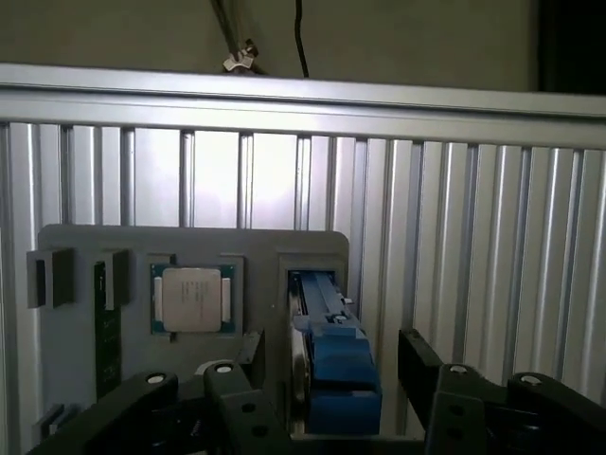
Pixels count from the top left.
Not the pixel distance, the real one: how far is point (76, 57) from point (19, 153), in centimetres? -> My estimate is 83.7 centimetres.
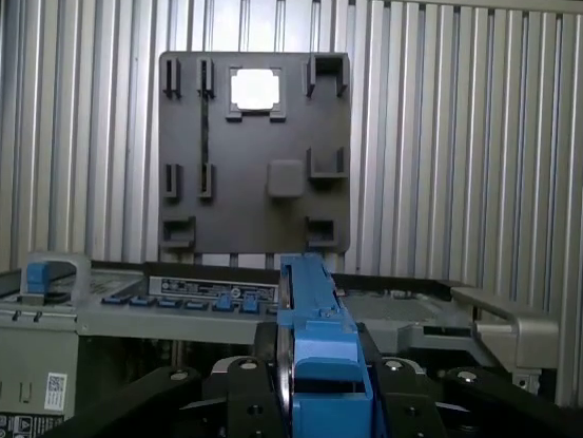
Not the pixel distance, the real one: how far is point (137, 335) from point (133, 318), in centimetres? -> My estimate is 1.2 centimetres.
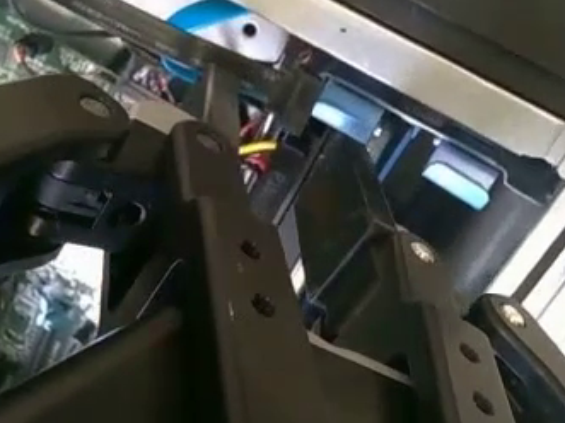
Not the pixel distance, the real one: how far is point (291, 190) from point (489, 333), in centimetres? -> My estimate is 6.9 centimetres.
